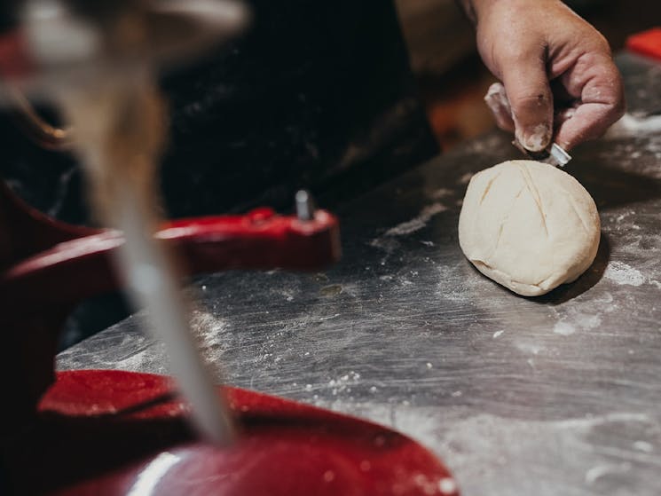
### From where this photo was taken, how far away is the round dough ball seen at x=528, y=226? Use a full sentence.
The round dough ball seen at x=528, y=226 has a depth from the camera of 61 centimeters.

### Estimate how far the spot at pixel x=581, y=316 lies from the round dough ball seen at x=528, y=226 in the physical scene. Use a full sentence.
A string stretched from the round dough ball seen at x=528, y=226 to the spot at pixel x=581, y=316 would measure 8 centimeters.

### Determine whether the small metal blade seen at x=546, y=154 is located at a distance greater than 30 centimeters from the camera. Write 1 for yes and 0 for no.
1

